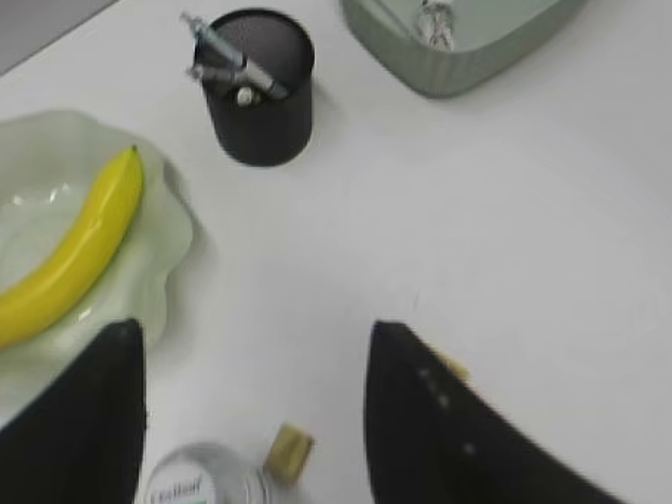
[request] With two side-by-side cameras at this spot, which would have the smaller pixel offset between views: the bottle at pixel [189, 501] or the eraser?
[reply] The eraser
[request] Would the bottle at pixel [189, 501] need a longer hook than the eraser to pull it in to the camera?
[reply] No
